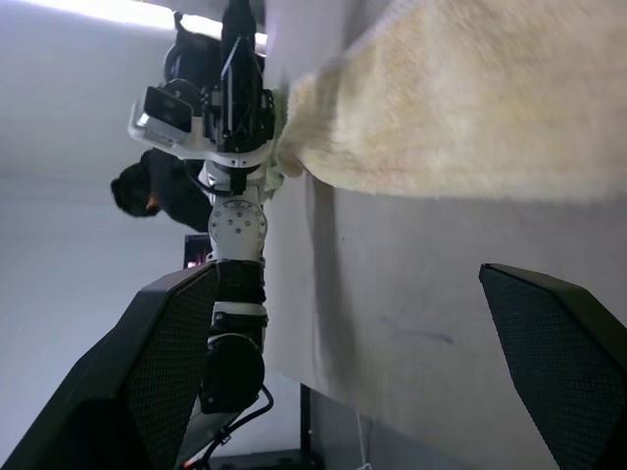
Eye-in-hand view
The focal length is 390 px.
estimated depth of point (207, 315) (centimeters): 9
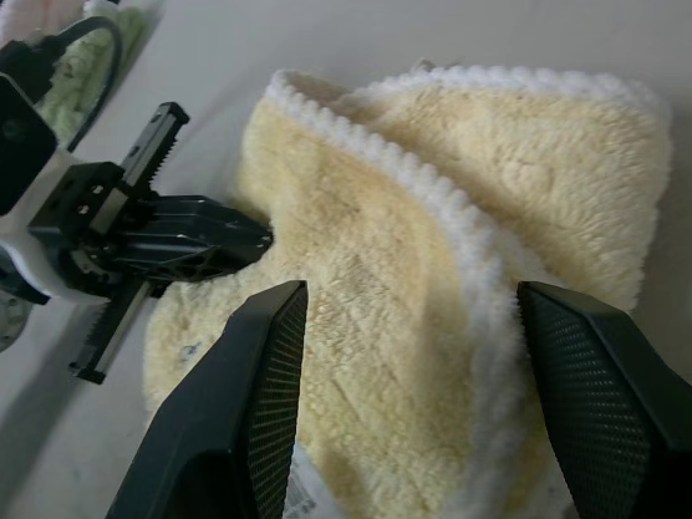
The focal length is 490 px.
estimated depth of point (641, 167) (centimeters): 10
